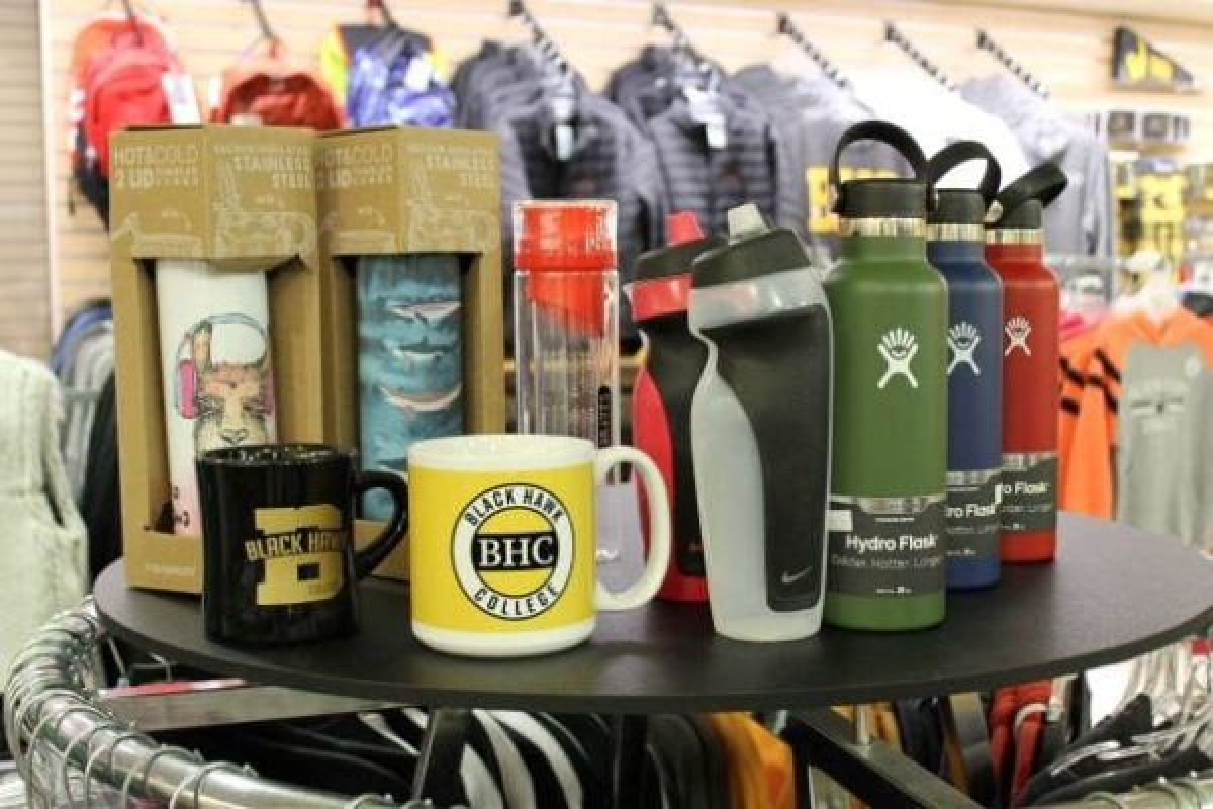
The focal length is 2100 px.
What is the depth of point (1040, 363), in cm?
136.2
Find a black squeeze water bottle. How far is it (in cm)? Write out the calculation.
Pixel: (763, 431)
Opposite edges: (751, 205), (767, 638)
Span in pixels = sqrt((767 - 751)**2 + (638 - 205)**2) = 433 px
True span ~ 24.1 cm
Distance = focal length * true span / span in pixels = 2100 * 24.1 / 433 = 116.9 cm
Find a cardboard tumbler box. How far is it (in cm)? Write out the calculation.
Pixel: (231, 235)
Opposite edges: (158, 587), (235, 130)
Span in pixels = sqrt((235 - 158)**2 + (587 - 130)**2) = 463 px
True span ~ 28.8 cm
Distance = focal length * true span / span in pixels = 2100 * 28.8 / 463 = 130.6 cm
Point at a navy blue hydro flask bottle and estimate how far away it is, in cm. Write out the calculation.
Pixel: (971, 365)
Opposite edges: (963, 142), (979, 583)
Span in pixels = sqrt((979 - 963)**2 + (583 - 142)**2) = 441 px
True span ~ 27.0 cm
Distance = focal length * true span / span in pixels = 2100 * 27.0 / 441 = 128.6 cm
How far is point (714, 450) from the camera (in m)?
1.18
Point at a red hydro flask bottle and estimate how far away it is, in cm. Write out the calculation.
Pixel: (1028, 367)
Opposite edges: (1028, 172), (1032, 561)
Span in pixels = sqrt((1032 - 1028)**2 + (561 - 172)**2) = 389 px
True span ~ 25.1 cm
Distance = focal length * true span / span in pixels = 2100 * 25.1 / 389 = 135.5 cm
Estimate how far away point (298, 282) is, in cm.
132.8
